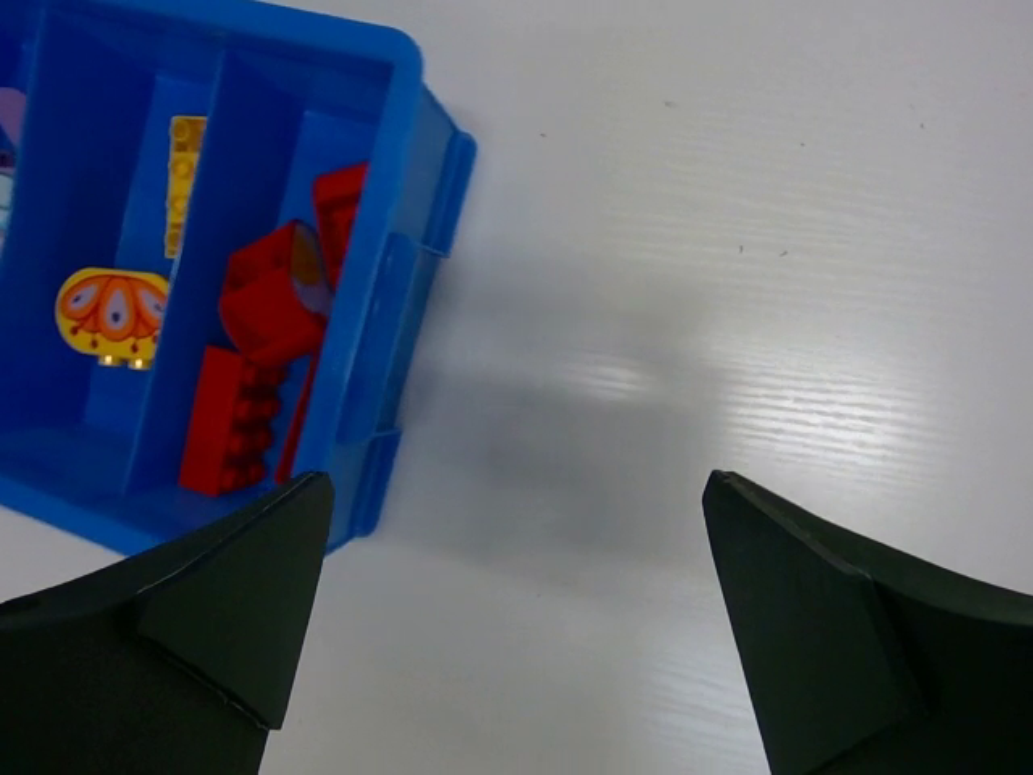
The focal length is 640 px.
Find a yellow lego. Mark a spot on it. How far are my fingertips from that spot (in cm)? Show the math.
Where the fingertips would meet: pixel (516, 487), depth: about 14.9 cm
Yellow lego: pixel (112, 312), depth: about 27.8 cm
Ahead = object depth - fingertip depth = 27.8 - 14.9 = 12.9 cm
Right of the fingertips: about -18.1 cm
Down from the fingertips: about -5.8 cm
Total distance = sqrt(ahead^2 + right^2 + down^2) = sqrt(12.9^2 + (-18.1)^2 + (-5.8)^2) = 23.0 cm
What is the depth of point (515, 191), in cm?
27.9
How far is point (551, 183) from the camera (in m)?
0.276
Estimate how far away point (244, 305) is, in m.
0.256
